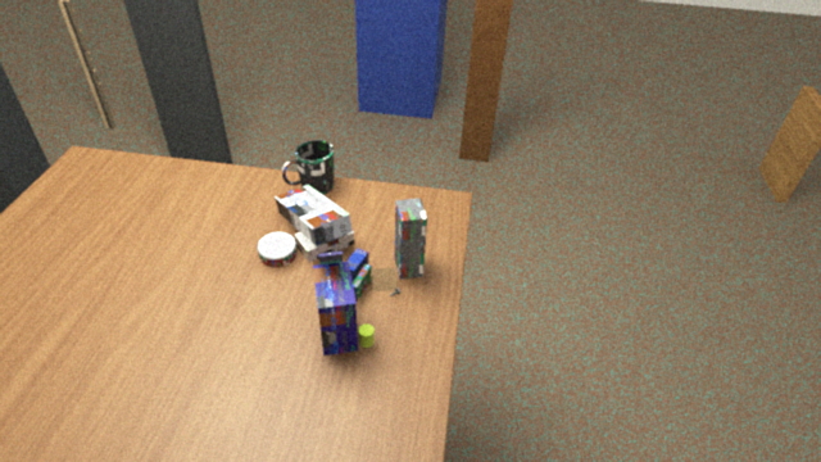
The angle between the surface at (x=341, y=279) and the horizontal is 0°.
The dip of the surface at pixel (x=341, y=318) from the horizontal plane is 90°.
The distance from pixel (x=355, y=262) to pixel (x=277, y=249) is 0.178 m.
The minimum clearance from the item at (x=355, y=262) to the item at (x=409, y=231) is 0.059 m.
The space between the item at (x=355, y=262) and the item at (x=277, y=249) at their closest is 0.123 m.
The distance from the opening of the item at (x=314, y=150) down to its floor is 0.108 m.
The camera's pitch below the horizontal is 42°.
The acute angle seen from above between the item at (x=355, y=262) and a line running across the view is 64°.
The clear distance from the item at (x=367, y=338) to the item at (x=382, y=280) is 0.116 m.
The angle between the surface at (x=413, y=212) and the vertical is 89°.
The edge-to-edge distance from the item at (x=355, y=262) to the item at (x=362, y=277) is 0.015 m.
